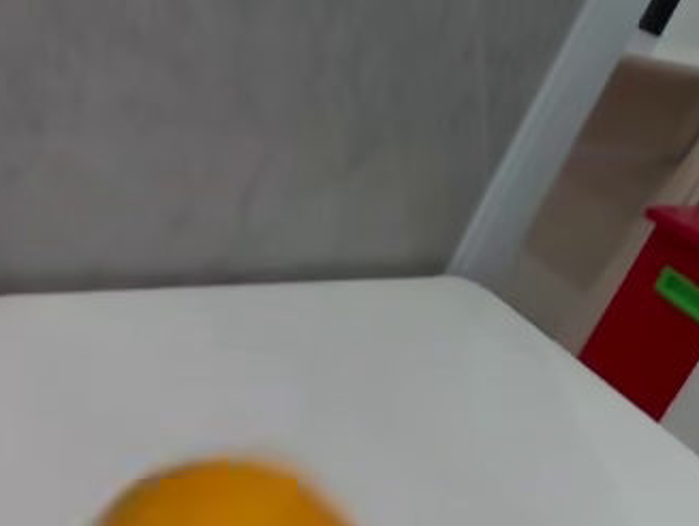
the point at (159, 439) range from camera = 0.598 m
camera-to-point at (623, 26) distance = 0.908 m
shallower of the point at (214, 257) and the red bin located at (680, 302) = the point at (214, 257)
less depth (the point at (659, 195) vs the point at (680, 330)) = the point at (680, 330)
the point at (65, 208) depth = 0.658 m
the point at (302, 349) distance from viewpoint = 0.747 m
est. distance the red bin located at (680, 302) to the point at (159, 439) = 1.739 m
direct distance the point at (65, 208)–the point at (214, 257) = 0.132 m
